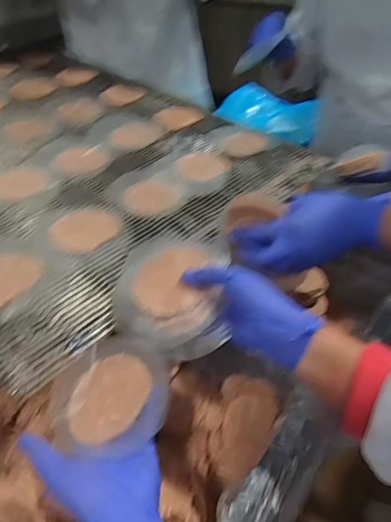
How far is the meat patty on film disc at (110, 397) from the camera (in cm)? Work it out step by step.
Edge pixels: (110, 337), (110, 458)
Real size ≈ 11.6 cm
Size in pixels = 458 − 337 = 121 px
Focal length ≈ 420 px
Depth = focal length × real size ÷ size in pixels = 420 × 11.6 ÷ 121 = 40.3 cm
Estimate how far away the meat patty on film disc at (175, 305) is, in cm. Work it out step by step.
Edge pixels: (176, 238), (176, 362)
Real size ≈ 13.0 cm
Size in pixels = 362 − 238 = 124 px
Depth = focal length × real size ÷ size in pixels = 420 × 13.0 ÷ 124 = 44.0 cm
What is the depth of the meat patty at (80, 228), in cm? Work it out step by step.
Edge pixels: (57, 248), (112, 212)
Real size ≈ 8.6 cm
Size in pixels = √((112 − 57)² + (248 − 212)²) = 66 px
Depth = focal length × real size ÷ size in pixels = 420 × 8.6 ÷ 66 = 54.7 cm
